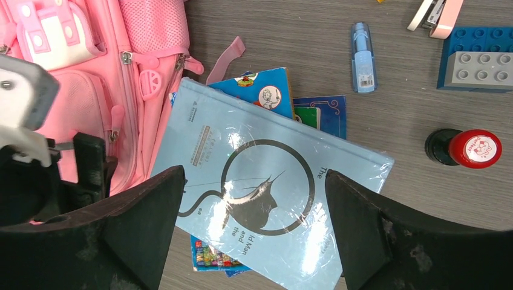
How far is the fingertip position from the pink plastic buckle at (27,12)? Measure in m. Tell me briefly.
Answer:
0.353 metres.
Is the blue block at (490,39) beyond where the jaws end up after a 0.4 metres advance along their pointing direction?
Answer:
no
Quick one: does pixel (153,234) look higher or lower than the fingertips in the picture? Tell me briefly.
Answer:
In the picture, pixel (153,234) appears lower than the fingertips.
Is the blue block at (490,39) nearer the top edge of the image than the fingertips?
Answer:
Yes.
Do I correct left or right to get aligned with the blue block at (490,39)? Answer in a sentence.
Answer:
I'd say right.
